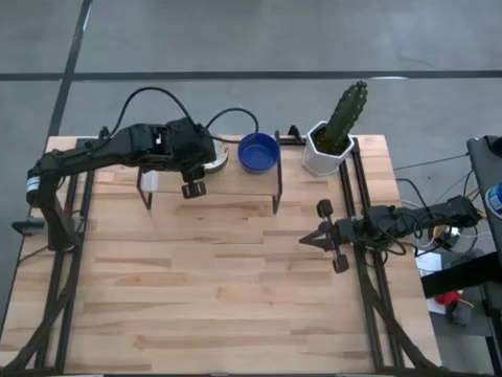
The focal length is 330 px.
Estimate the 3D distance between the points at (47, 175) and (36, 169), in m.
0.028
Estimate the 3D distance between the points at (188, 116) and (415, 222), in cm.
63.0
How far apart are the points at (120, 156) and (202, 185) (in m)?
0.213
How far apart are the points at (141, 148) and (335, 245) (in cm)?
55.6
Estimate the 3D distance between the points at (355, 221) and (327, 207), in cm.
7.4
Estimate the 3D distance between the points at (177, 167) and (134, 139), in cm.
12.8
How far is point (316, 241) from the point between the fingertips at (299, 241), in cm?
4.2
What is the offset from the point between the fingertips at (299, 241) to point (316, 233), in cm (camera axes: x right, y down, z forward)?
4.1, -2.3, -0.9
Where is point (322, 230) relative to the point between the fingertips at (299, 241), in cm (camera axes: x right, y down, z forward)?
5.5, -2.9, -1.7
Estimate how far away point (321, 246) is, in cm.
87.6
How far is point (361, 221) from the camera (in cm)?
85.5
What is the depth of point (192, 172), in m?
0.777
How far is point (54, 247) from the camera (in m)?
0.939
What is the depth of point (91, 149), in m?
0.632
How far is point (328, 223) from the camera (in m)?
0.861
